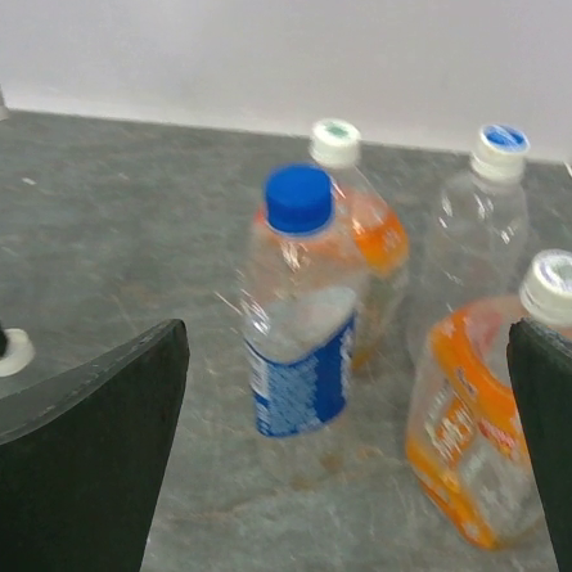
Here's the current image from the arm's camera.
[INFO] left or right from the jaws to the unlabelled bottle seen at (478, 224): Right
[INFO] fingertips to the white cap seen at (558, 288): 5.3 in
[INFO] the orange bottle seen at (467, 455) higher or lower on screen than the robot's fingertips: Lower
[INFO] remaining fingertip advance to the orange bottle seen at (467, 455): 1.3 in
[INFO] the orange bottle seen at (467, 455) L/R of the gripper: Right
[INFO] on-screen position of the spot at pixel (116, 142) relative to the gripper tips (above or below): Above
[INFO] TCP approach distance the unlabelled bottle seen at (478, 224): 6.2 in
